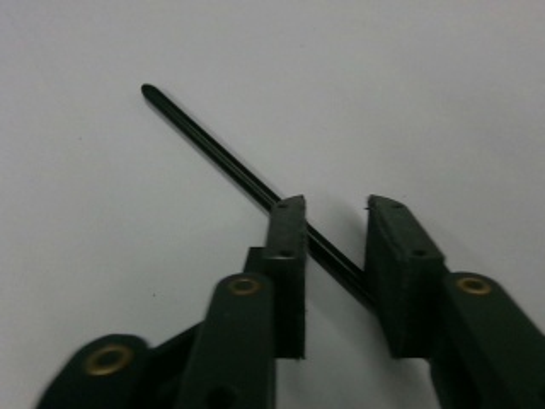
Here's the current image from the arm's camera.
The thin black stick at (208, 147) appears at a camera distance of 12.4 centimeters.
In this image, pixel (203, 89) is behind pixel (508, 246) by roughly 2.9 centimeters.
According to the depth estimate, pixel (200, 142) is 12.5 centimeters from the camera.
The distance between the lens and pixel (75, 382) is 5.5 centimeters.
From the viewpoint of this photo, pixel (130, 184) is 12.3 centimeters away.
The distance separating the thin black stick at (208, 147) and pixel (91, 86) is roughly 5.3 centimeters.
